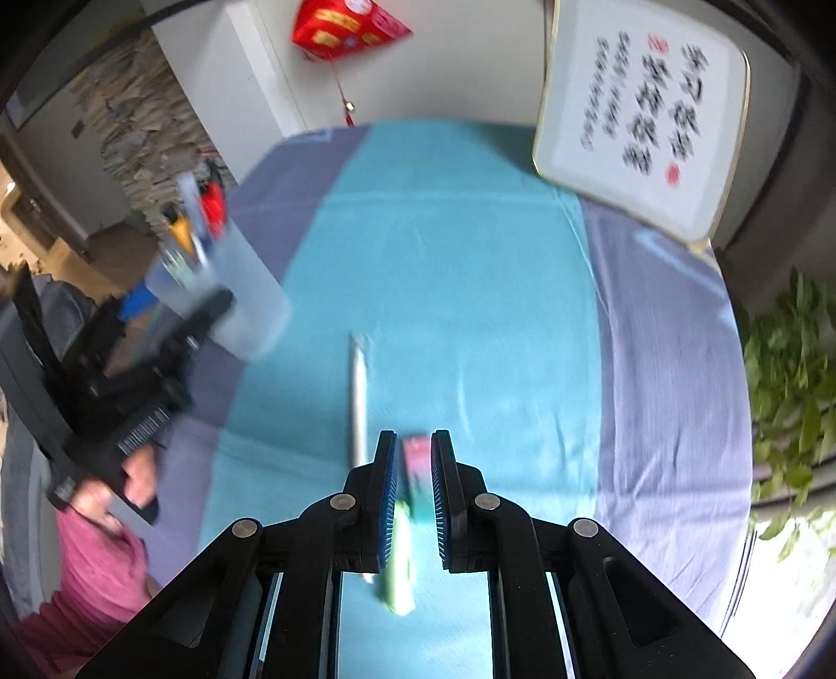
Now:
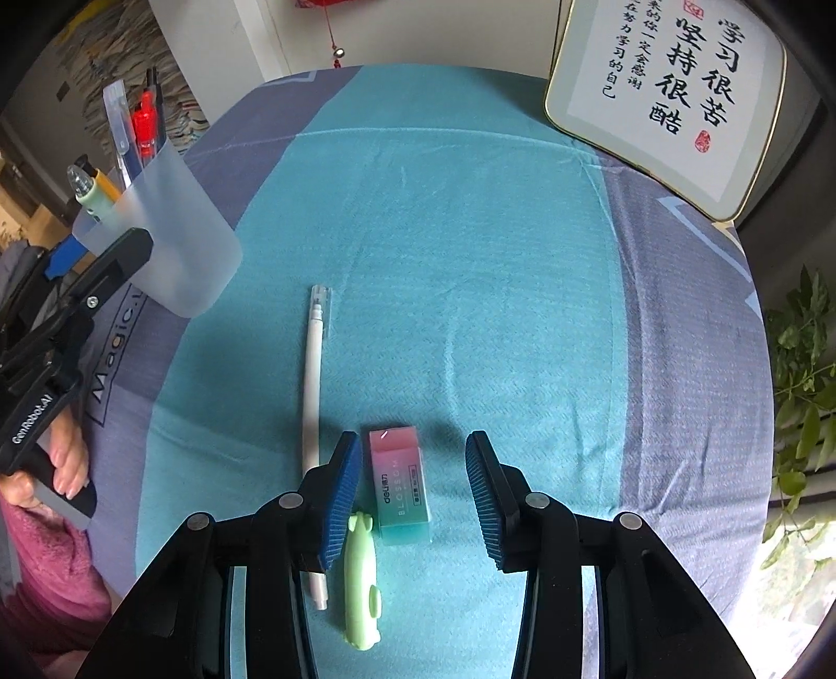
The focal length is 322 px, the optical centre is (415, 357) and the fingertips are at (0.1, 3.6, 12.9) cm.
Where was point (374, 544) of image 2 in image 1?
[410, 526]
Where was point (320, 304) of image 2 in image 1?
[361, 350]
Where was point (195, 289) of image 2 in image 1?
[255, 338]
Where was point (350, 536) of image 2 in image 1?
[392, 520]
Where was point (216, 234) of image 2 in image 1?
[271, 294]
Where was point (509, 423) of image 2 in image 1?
[507, 431]
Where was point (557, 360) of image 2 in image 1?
[543, 382]
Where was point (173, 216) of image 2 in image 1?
[240, 281]
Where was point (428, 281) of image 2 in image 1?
[443, 327]
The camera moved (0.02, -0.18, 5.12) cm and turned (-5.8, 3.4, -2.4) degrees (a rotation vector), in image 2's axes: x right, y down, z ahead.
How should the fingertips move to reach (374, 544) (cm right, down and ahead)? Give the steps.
In image 1: (410, 526)
Lens distortion: noticeable, but triangulation still works here
With the camera's turn undone = (410, 526) rotated by (5.8, -3.4, 2.4) degrees = (385, 486)
Shift in y = 486 - 544 = -58 px
Pixels from centre = 486 - 357 = 129 px
Depth = (focal length * move down - pixels from centre * move ahead) / shift = (322 * (-0.18) - 129 * 5.12) / (-58) = (-57.96 - 660.48) / (-58) = -718.44 / (-58) = 12.4 cm
Right of the camera ~ -1.8 cm
Down from the camera ~ 8.2 cm
From the fingertips = (right, down, depth) - fingertips = (-1.8, 8.2, 12.4) - (0.1, 3.6, 12.9) = (-1.9, 4.6, -0.5) cm
Is that point where the fingertips would close? no
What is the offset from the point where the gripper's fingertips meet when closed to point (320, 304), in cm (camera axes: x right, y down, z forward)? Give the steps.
In image 1: (361, 350)
Lens distortion: too large to triangulate
Depth ~ 15.9 cm
Right of the camera ~ -4.9 cm
Down from the camera ~ -2.7 cm
From the fingertips = (right, down, depth) - fingertips = (-4.9, -2.7, 15.9) - (0.1, 3.6, 12.9) = (-5.0, -6.3, 3.0) cm
Is that point where the fingertips would close? no
